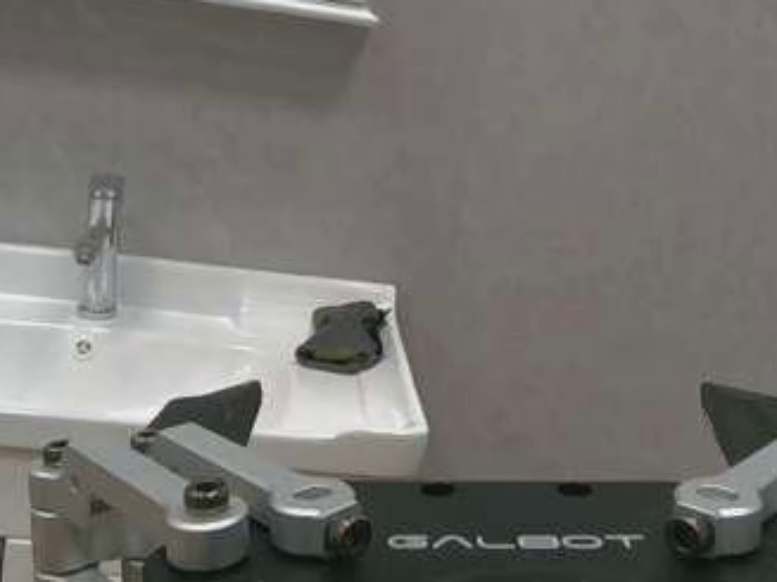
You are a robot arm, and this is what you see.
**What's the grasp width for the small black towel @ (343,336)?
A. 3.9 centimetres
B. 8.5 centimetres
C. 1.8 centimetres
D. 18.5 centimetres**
B

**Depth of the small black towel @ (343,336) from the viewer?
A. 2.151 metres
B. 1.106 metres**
B

